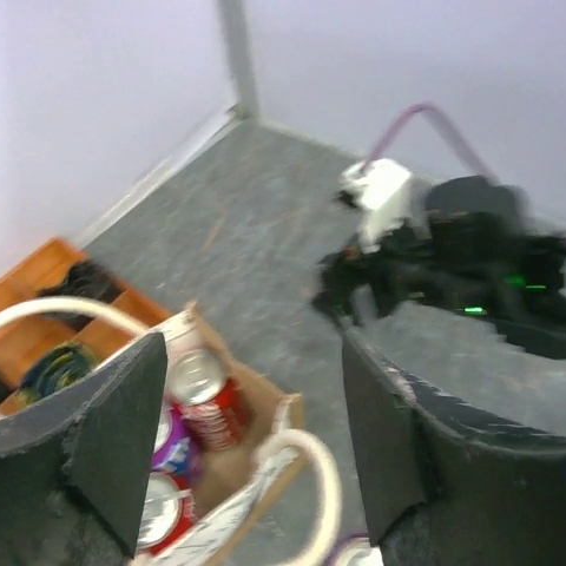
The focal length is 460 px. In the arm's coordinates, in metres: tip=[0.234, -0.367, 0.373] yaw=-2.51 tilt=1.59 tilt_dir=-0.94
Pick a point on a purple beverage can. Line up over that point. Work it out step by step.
Purple beverage can: pixel (175, 439)
Going straight down, the gripper lands at: (310, 554)
Offset right in the picture ≈ -0.012 m
Offset up in the picture ≈ -0.045 m (as if seen from straight overhead; perspective puts the point's pixel above the landing spot)
Picture right, in the arm's axes = (cos(yaw), sin(yaw)) = (cos(-2.51), sin(-2.51)) = (-0.807, -0.590)
Picture up, in the arm's axes = (-sin(yaw), cos(yaw)) = (0.590, -0.807)
Move = offset right × picture right + offset up × picture up = -0.012 × (-0.807, -0.590) + (-0.045) × (0.590, -0.807) = (-0.017, 0.043) m
New position = tip + move = (0.234, -0.367) + (-0.017, 0.043) = (0.217, -0.324) m
Distance to move = √((-0.017)² + 0.043²) = 0.046 m
Lined up to begin with (within 0.02 m)? 0.046 ≥ 0.02, so no
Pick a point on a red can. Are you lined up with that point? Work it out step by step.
Red can: pixel (206, 395)
Going straight down, the gripper lands at: (310, 554)
Offset right in the picture ≈ -0.076 m
Offset up in the picture ≈ 0.103 m
Picture right, in the arm's axes = (cos(yaw), sin(yaw)) = (cos(-2.51), sin(-2.51)) = (-0.807, -0.590)
Picture up, in the arm's axes = (-sin(yaw), cos(yaw)) = (0.590, -0.807)
Move = offset right × picture right + offset up × picture up = -0.076 × (-0.807, -0.590) + 0.103 × (0.590, -0.807) = (0.122, -0.038) m
New position = tip + move = (0.234, -0.367) + (0.122, -0.038) = (0.356, -0.405) m
Distance to move = √(0.122² + (-0.038)²) = 0.128 m
Lined up (within 0.02 m)? 0.128 ≥ 0.02, so no
